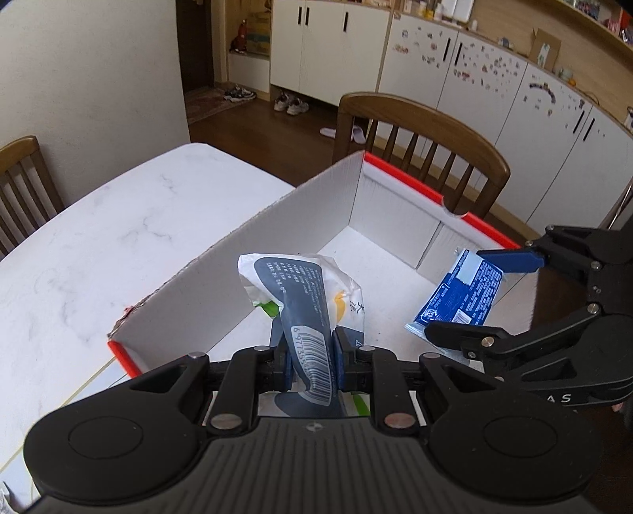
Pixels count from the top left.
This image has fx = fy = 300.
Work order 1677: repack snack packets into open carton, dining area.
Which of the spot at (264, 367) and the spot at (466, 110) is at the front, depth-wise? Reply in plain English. It's the spot at (264, 367).
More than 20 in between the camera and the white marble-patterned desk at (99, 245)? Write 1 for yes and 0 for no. 0
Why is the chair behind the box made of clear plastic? It isn't; it looks like brown wood.
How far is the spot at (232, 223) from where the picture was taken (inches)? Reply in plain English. Depth: 14.1 in.
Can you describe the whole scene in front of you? An open white box with red edging sits on a marble-patterned table, with packaged items inside it and black gripper jaws in front. A second black gripper reaches in from the right, next to a small blue and white packet. Wooden chairs stand around the table, and white cabinets line the room behind, with shoes on the floor.
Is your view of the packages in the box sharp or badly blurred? Fairly sharp, with readable detail.
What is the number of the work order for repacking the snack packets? 1677
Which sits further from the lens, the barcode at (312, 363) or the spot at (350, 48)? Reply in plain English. It's the spot at (350, 48).
